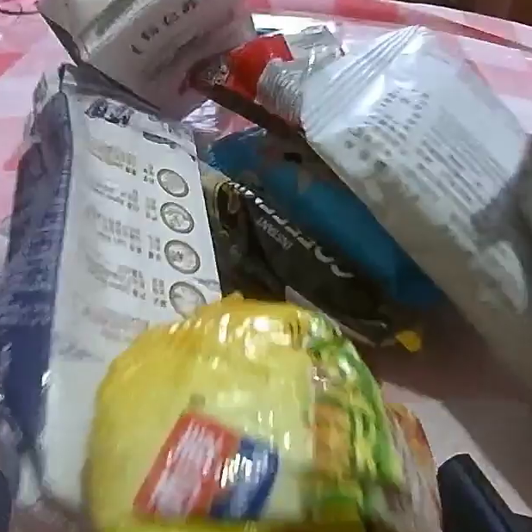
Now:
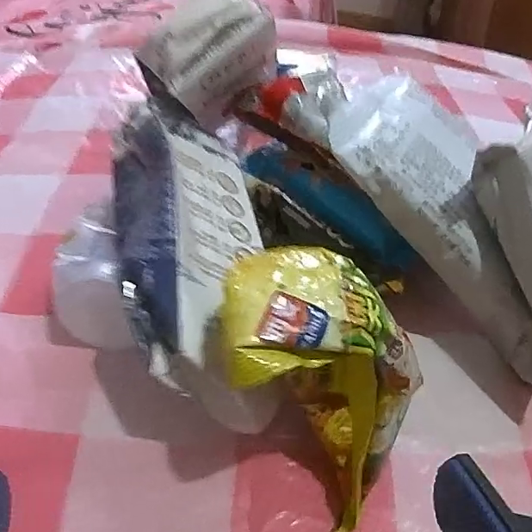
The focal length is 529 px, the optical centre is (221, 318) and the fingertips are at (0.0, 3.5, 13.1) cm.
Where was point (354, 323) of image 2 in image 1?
[327, 470]
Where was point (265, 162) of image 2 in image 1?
[241, 151]
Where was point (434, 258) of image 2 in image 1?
[464, 298]
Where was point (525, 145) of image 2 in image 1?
out of view
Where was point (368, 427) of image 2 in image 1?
out of view
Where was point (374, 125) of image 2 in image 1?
[376, 96]
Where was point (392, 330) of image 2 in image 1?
[397, 467]
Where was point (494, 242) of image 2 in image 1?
out of view
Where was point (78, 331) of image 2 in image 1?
out of view
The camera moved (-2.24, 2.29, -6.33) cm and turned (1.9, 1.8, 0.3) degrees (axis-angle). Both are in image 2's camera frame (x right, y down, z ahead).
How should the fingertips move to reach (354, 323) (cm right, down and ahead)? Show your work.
Same point in image 1: (327, 470)
Lens distortion: small
Without the rotation = (327, 470) rotated by (-1.9, -1.8, -0.3) degrees = (312, 488)
Disparity in y = 488 - 323 = 165 px
Pixels from centre = 488 - 318 = 170 px
Depth = (focal length * move down - pixels from centre * move ahead) / disparity = (529 * 2.29 - 170 * (-6.33)) / 165 = (1211.41 - (-1076.1)) / 165 = 2287.51 / 165 = 13.9 cm
Right of the camera = (x - centre x) * depth / focal length = (354 - 221) * 13.9 / 529 = 3.5 cm
Down from the camera = (y - centre y) * depth / focal length = (323 - 318) * 13.9 / 529 = 0.1 cm
From the fingertips = (right, down, depth) - fingertips = (3.5, 0.1, 13.9) - (0.0, 3.5, 13.1) = (3.5, -3.4, 0.8) cm
Between the fingers? no
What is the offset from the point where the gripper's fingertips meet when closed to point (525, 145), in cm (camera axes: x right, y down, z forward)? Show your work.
Same point in image 1: out of view, so can't triangulate
Estimated depth ~ 16.8 cm
Right of the camera ~ 11.5 cm
Down from the camera ~ -6.6 cm
From the fingertips = (right, down, depth) - fingertips = (11.5, -6.6, 16.8) - (0.0, 3.5, 13.1) = (11.5, -10.1, 3.7) cm
Between the fingers? no
